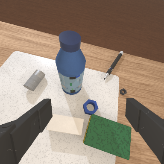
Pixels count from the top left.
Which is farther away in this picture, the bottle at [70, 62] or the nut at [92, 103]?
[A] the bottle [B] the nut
B
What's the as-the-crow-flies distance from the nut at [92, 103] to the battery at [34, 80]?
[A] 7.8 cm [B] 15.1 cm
B
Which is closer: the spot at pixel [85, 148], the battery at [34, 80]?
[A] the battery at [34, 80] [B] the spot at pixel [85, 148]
B
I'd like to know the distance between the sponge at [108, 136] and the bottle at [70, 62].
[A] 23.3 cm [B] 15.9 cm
B
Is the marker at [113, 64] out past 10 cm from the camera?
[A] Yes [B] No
A
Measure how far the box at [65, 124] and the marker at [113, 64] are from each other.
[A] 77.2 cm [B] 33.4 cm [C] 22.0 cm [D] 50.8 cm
C
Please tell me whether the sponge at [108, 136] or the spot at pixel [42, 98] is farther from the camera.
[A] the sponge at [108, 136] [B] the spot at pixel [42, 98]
B
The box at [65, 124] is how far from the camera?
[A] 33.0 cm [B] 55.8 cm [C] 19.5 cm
C
